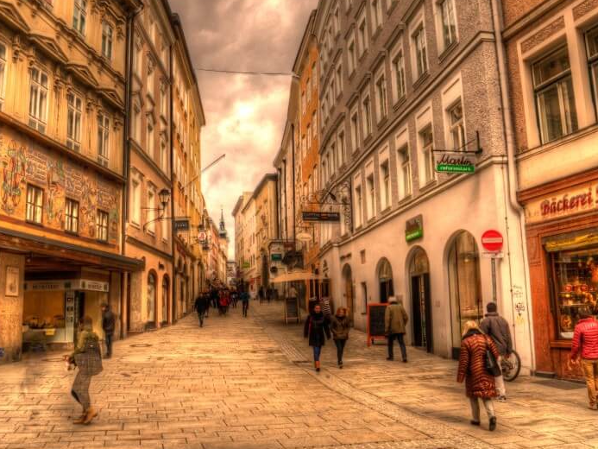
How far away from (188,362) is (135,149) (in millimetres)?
13514

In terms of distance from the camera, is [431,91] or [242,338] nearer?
[431,91]

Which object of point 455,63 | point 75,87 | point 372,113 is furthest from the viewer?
point 372,113

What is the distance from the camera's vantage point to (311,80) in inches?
1670

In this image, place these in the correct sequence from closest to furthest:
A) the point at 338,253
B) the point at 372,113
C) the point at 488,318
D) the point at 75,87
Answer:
the point at 488,318 < the point at 75,87 < the point at 372,113 < the point at 338,253

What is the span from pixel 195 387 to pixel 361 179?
16504 mm

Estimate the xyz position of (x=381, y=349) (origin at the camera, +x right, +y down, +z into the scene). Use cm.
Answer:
(274, 417, 1949)

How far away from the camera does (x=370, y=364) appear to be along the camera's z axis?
624 inches

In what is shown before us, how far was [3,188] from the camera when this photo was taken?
1577cm

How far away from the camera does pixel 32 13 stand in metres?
17.7

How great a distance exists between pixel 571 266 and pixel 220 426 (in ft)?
27.7

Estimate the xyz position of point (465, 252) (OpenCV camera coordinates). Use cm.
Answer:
(459, 77, 1631)

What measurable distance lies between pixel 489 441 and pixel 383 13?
63.4 feet

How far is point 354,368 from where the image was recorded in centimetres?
1520

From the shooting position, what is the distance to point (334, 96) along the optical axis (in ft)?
110

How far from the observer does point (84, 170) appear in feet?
68.7

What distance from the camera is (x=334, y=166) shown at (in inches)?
1313

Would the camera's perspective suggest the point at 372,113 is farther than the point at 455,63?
Yes

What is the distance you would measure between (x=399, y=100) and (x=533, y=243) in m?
9.45

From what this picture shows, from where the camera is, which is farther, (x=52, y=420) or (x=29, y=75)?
(x=29, y=75)

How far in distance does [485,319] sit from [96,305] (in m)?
15.6

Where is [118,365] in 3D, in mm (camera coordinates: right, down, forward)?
(-4876, 3815, 15191)

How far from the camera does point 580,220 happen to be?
479 inches
